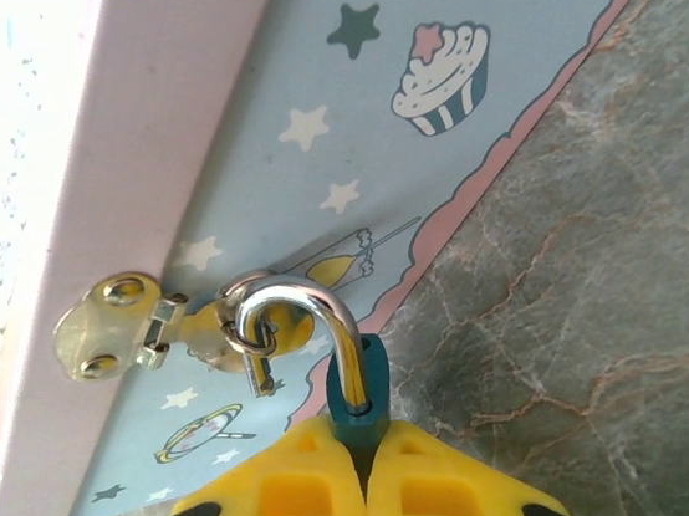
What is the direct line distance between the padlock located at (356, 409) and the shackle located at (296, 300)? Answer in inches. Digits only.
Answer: 0.9
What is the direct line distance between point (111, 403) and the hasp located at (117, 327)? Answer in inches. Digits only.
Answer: 0.8
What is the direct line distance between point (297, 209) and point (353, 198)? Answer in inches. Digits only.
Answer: 0.4
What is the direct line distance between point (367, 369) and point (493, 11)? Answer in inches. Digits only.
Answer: 2.4
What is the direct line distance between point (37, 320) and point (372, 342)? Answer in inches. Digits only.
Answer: 2.1
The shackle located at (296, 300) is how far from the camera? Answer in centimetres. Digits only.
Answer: 8.0
